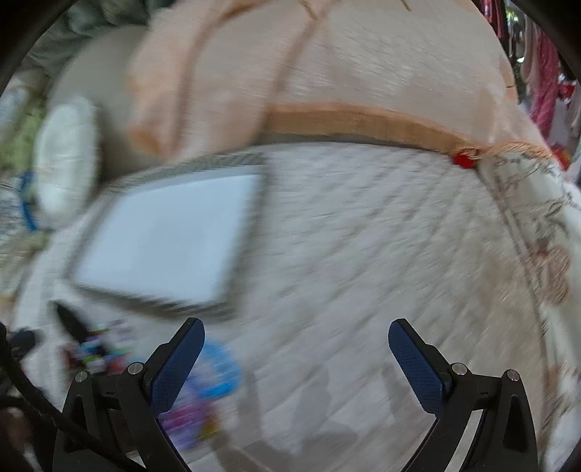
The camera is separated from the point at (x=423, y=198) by 25.1 cm.
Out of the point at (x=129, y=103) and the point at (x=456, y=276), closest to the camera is the point at (x=456, y=276).
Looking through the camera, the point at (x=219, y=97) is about 30.5 cm away.
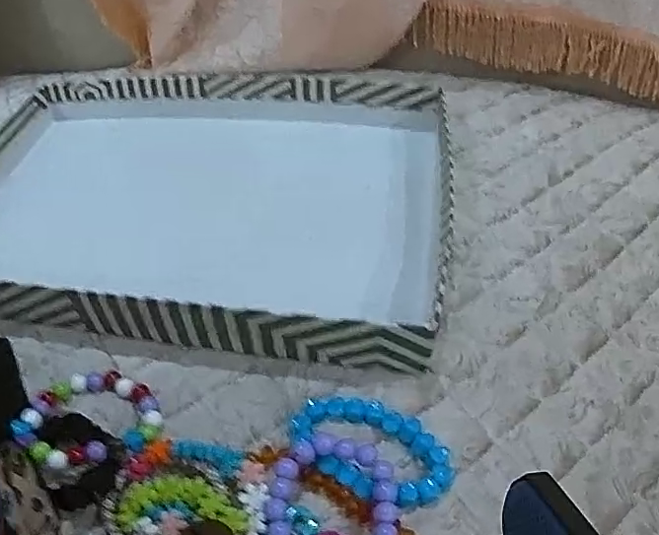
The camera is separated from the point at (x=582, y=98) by 50.2 cm.
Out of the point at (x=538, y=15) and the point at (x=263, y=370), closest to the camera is the point at (x=263, y=370).
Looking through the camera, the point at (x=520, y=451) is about 25.9 cm away.
